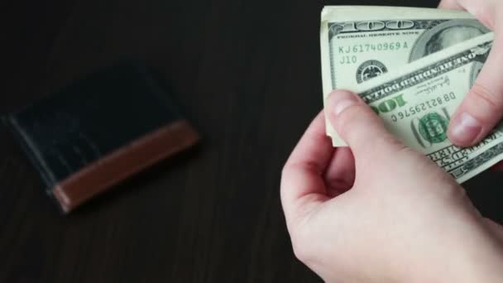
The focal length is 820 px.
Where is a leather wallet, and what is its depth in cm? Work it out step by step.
Pixel: (100, 131)
Edge pixels: (27, 155), (176, 108)
Size in pixels = √((176 - 27)² + (155 - 108)²) = 156 px
True size ≈ 9.1 cm
Distance = focal length × true size / size in pixels = 820 × 9.1 / 156 = 47.8 cm
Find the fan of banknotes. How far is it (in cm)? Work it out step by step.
Pixel: (411, 75)
Edge pixels: (332, 6), (502, 158)
Size in pixels = √((502 - 332)² + (158 - 6)²) = 228 px
True size ≈ 12.2 cm
Distance = focal length × true size / size in pixels = 820 × 12.2 / 228 = 43.9 cm
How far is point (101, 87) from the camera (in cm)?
49.5
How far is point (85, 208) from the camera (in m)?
0.47
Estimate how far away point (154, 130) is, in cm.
48.0
